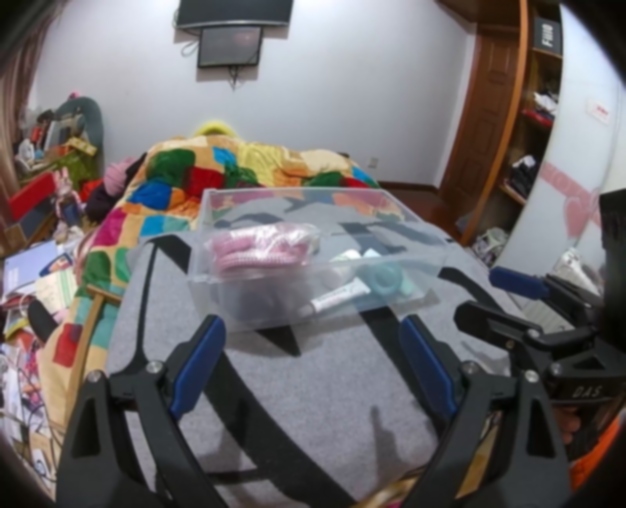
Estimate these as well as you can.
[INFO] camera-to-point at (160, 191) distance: 21.9 inches
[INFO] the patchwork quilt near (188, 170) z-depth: 24.1 inches
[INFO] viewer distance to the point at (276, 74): 50.4 inches
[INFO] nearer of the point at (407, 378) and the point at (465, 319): The point at (465, 319)
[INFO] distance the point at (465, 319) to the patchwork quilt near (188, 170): 28.8 inches
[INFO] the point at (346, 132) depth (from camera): 68.1 inches
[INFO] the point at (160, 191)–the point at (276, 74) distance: 50.1 inches
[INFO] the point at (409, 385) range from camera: 6.8 inches
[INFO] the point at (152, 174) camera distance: 22.2 inches
